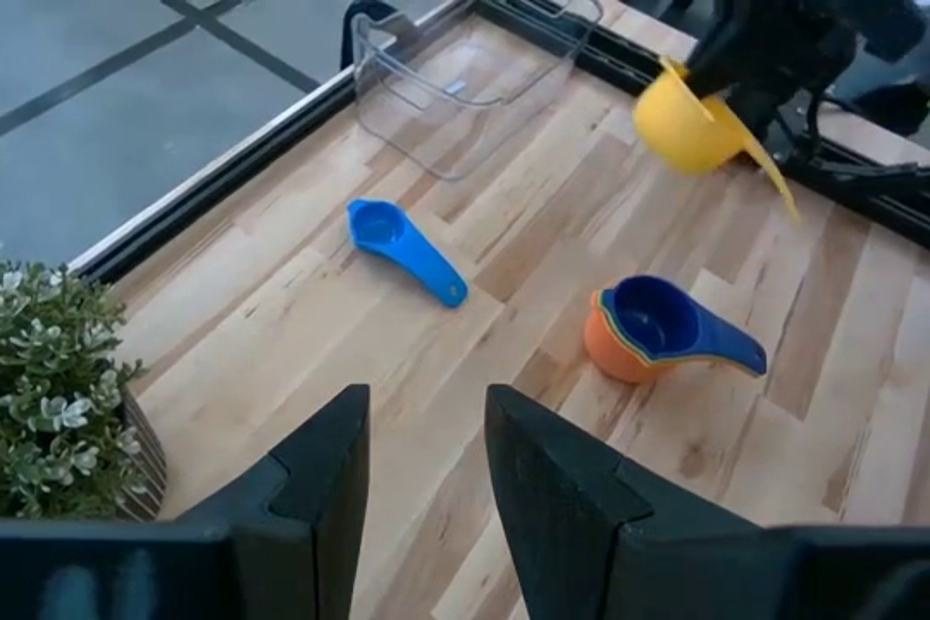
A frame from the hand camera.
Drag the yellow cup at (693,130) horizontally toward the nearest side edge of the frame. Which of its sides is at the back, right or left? left
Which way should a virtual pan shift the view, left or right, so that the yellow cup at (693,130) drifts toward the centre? right
